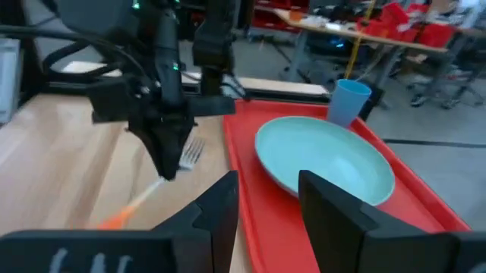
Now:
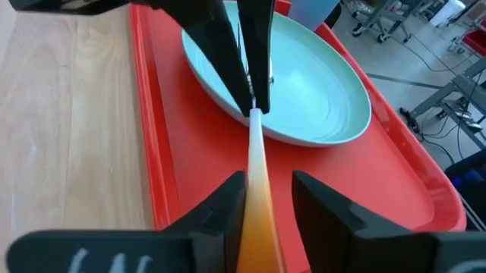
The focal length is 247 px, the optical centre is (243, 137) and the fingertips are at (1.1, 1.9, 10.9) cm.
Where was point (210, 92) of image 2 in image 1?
[274, 179]
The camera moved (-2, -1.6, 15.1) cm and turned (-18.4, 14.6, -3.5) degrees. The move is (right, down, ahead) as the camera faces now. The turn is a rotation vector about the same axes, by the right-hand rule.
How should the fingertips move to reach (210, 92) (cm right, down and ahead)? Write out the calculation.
Same point in image 1: (274, 179)
Lens distortion: small
Corrected for the turn = (274, 179) rotated by (18.4, -14.6, 3.5) degrees = (210, 98)
Parallax in y = 98 − 92 = 6 px, too small to triangulate
Estimated depth ≈ 22.0 cm
Right of the camera = (x − centre x) × depth / focal length = (210 − 243) × 22.0 / 247 = -2.9 cm
Down from the camera = (y − centre y) × depth / focal length = (92 − 137) × 22.0 / 247 = -4.0 cm
Offset = (right, down, depth) − fingertips = (-2.9, -4.0, 22.0) − (1.1, 1.9, 10.9) = (-4.0, -5.9, 11.1) cm
Between the fingers? no
